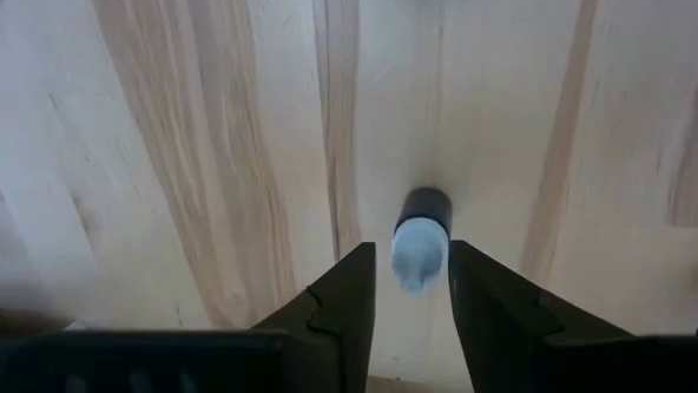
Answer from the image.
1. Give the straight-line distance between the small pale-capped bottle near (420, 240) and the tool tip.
roughly 6 mm
